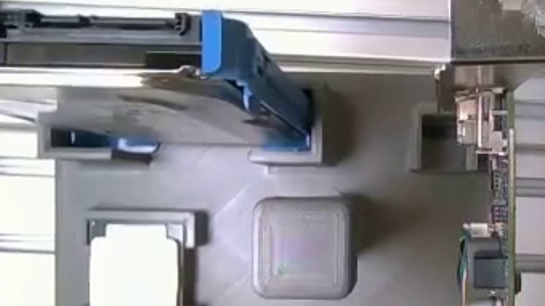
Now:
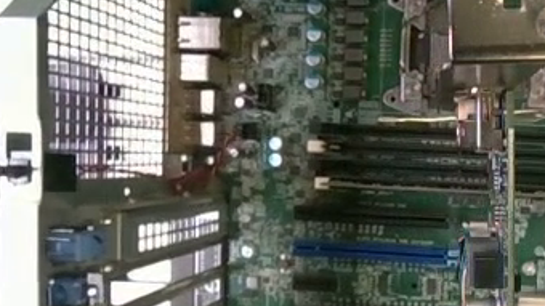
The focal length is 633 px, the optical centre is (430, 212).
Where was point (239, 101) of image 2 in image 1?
out of view
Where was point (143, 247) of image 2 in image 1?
out of view
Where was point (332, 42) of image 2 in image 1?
out of view
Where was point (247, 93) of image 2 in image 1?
out of view
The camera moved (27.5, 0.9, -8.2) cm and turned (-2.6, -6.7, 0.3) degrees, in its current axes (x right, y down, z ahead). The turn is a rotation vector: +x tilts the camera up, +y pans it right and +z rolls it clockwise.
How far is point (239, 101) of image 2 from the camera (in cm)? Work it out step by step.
In image 1: out of view, so can't triangulate
Depth ~ 35.4 cm
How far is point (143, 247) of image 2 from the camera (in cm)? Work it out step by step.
In image 1: out of view, so can't triangulate
Depth ~ 28.2 cm
